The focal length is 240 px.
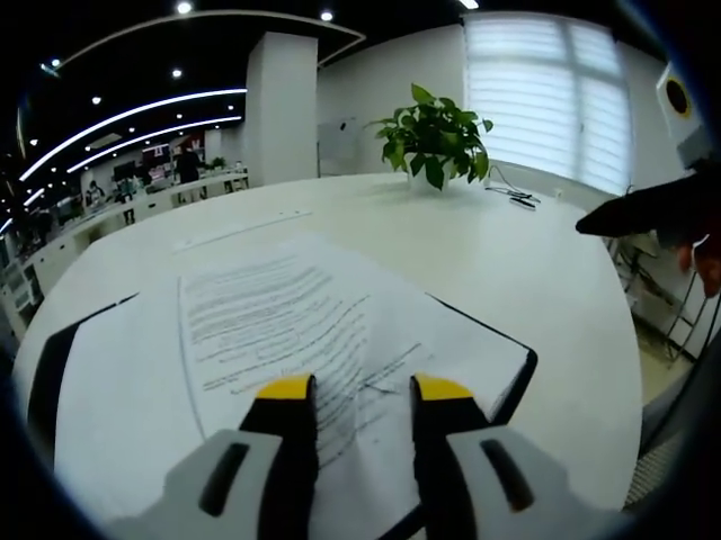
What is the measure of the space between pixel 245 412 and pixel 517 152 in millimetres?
2436

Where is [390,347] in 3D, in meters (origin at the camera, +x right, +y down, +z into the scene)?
(0.017, 0.048, 0.142)

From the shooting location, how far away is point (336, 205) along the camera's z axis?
52.5 cm

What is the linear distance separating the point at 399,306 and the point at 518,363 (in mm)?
98

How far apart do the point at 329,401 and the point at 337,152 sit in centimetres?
353.5

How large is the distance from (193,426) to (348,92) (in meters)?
3.857

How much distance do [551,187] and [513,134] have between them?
0.600m

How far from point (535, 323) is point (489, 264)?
11.4 centimetres

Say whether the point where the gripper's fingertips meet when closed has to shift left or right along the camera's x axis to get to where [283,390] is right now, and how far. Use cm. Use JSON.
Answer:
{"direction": "left", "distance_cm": 3.7}

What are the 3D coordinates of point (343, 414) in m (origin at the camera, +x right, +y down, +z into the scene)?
(-0.010, 0.071, 0.100)

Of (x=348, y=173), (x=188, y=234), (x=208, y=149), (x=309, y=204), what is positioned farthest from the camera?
(x=208, y=149)

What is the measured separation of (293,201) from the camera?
579 mm

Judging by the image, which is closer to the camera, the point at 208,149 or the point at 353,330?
the point at 353,330

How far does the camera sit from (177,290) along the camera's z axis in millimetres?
190

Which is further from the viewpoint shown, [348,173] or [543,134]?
[348,173]

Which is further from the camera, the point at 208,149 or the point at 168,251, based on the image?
the point at 208,149

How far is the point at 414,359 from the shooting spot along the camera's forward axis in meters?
0.131

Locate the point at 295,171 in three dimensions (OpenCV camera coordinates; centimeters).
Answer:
(-81.8, -118.9, 261.7)

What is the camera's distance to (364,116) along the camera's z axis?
276.6cm

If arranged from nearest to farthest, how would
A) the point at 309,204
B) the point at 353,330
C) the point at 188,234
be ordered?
the point at 353,330, the point at 188,234, the point at 309,204

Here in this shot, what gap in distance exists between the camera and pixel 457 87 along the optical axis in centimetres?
176.9

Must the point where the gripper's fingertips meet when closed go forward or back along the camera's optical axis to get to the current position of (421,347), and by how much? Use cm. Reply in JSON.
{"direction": "forward", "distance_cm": 2.5}

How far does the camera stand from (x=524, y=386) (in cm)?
11.3

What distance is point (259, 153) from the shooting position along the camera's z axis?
2250 mm

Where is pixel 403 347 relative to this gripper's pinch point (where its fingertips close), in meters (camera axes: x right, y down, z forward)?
(0.022, -0.010, 0.025)

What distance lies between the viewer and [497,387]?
10.6 centimetres

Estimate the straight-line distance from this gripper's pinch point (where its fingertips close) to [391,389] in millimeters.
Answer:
13
